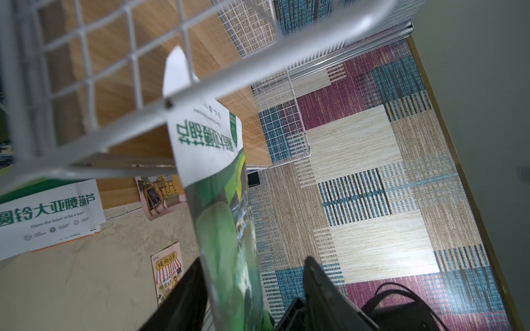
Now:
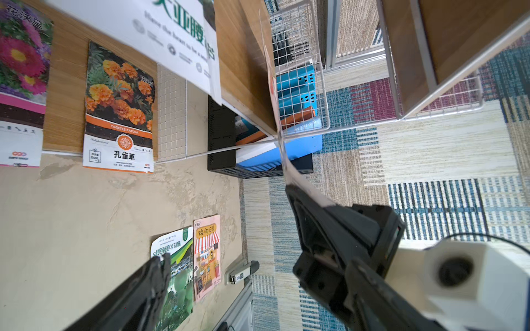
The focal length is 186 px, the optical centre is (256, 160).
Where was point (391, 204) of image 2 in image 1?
[322, 199]
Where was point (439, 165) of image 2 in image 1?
[351, 162]
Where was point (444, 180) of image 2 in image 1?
[356, 173]
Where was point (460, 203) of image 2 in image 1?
[369, 189]
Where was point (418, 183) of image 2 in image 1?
[339, 178]
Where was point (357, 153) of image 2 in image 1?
[292, 161]
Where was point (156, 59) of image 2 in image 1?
[43, 243]
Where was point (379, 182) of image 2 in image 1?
[311, 182]
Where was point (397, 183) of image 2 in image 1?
[324, 181]
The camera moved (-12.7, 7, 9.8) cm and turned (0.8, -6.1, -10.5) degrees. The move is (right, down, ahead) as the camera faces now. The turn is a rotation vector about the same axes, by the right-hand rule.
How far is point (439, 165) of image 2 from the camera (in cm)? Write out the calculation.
Match in image 1: (351, 162)
Lens distortion: small
Corrected for the turn = (351, 162) rotated by (-0.8, 6.1, 10.5) degrees = (375, 185)
Parallax in x = 375 - 439 = -64 px
Pixels from centre = 375 - 256 = 119 px
Depth = (focal length * move right - pixels from centre * move ahead) / parallax = (186 * (-12.7) - 119 * 9.8) / (-64) = (-2362.2 - 1166.2) / (-64) = -3528.4 / (-64) = 55.1 cm
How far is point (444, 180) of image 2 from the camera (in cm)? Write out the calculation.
Match in image 1: (356, 173)
Lens distortion: small
Corrected for the turn = (356, 173) rotated by (-0.8, 6.1, 10.5) degrees = (379, 198)
Parallax in x = 379 - 444 = -65 px
Pixels from centre = 379 - 256 = 123 px
Depth = (focal length * move right - pixels from centre * move ahead) / parallax = (186 * (-12.7) - 123 * 9.8) / (-65) = (-2362.2 - 1205.4) / (-65) = -3567.6 / (-65) = 54.9 cm
